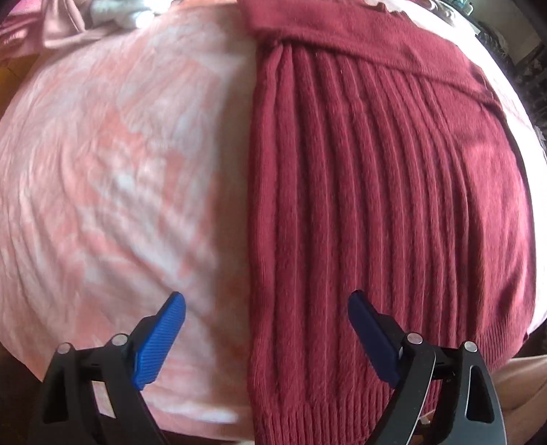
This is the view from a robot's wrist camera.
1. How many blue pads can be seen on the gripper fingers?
There are two blue pads.
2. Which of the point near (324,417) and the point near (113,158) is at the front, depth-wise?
the point near (324,417)
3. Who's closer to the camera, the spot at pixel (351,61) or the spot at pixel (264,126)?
the spot at pixel (264,126)
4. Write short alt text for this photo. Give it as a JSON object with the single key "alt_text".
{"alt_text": "Two black gripper fingers with blue pads above a dark red ribbed garment laid on a pink and white patterned cloth"}
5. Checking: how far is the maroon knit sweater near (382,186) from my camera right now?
15.7 centimetres
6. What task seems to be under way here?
Folding or arranging a garment
